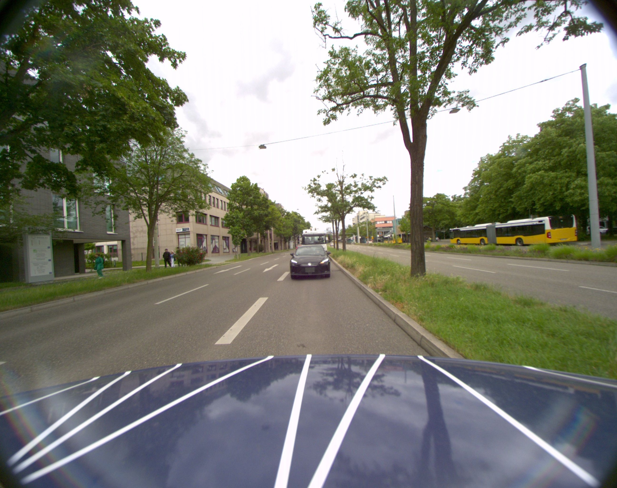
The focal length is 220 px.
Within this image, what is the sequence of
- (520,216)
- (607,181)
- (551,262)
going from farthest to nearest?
(520,216), (607,181), (551,262)

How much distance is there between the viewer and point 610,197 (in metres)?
19.5

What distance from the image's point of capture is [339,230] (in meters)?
35.8

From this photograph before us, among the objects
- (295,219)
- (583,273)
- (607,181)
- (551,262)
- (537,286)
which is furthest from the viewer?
(295,219)

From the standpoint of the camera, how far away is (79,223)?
17.0 meters

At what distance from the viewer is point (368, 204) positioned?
2397cm

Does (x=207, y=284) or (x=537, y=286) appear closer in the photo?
(x=537, y=286)

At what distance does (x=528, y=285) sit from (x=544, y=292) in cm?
102

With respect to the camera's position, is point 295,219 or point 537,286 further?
point 295,219

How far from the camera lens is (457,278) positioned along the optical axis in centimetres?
946

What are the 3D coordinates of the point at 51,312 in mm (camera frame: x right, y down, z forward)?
(-7314, 1876, 6132)

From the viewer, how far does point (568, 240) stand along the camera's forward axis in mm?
21506

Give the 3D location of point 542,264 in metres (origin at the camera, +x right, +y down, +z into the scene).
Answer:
(14.36, 1.12, 13.35)

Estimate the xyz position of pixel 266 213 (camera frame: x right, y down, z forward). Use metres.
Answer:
(-6.23, -4.78, 31.52)

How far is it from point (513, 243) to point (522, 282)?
24272mm

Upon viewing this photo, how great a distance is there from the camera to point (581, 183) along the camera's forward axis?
68.1ft

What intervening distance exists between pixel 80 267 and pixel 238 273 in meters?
19.3

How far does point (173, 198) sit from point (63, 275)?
13008 millimetres

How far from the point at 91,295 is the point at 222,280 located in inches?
186

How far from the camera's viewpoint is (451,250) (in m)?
24.6

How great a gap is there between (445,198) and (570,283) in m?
53.3

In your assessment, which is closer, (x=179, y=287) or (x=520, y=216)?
(x=179, y=287)

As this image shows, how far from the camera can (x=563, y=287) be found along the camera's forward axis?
285 inches
